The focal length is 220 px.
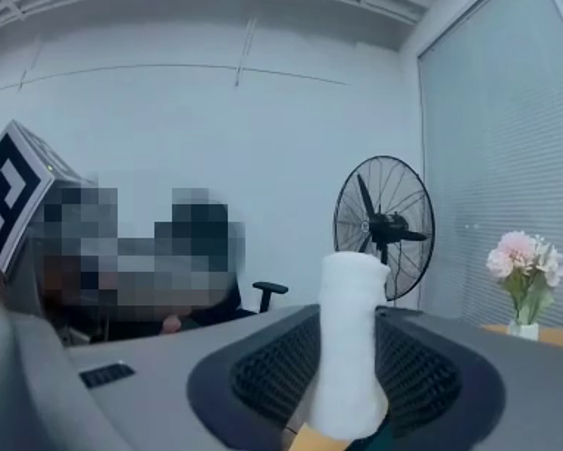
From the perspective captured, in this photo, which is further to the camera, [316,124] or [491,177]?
[316,124]

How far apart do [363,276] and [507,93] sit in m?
1.219

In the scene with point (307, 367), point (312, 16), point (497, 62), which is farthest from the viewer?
point (312, 16)

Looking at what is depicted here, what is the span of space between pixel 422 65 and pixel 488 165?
1043 millimetres

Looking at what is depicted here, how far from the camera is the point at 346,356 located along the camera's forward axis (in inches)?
4.13

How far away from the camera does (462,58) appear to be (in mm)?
789

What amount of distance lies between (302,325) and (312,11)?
236.2 cm

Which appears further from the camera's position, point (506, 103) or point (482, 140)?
point (482, 140)

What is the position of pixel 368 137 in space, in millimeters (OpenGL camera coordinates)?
(645, 682, -1526)

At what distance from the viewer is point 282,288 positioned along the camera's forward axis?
1352 mm

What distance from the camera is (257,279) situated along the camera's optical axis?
5.276 ft

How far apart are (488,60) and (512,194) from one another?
73.3 cm

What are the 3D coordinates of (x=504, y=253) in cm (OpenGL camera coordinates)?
(33.8, -5.6, -23.4)

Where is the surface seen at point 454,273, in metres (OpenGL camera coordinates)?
(0.949, -0.307, -0.995)

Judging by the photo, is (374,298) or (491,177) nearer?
(374,298)

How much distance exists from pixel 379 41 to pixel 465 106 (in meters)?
1.216

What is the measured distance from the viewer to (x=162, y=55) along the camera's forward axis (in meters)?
1.477

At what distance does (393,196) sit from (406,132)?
2.579 ft

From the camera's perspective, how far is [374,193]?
113.6 centimetres

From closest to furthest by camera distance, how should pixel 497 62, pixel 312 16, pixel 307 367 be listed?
pixel 307 367 < pixel 497 62 < pixel 312 16

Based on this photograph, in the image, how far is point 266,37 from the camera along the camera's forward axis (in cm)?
147.6

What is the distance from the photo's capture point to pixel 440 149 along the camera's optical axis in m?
1.092

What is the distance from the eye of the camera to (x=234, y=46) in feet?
4.854
